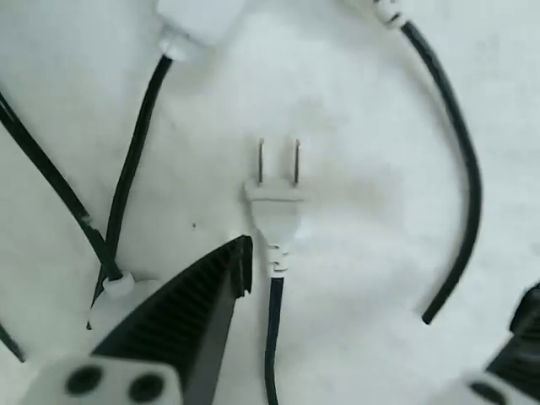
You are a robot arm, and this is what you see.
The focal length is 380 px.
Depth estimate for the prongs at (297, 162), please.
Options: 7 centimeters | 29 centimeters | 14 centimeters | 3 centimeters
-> 14 centimeters
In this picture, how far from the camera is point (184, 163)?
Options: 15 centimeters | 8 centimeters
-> 15 centimeters
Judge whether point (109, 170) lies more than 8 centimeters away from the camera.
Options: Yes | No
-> Yes
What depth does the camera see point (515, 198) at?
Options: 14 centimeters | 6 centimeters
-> 14 centimeters
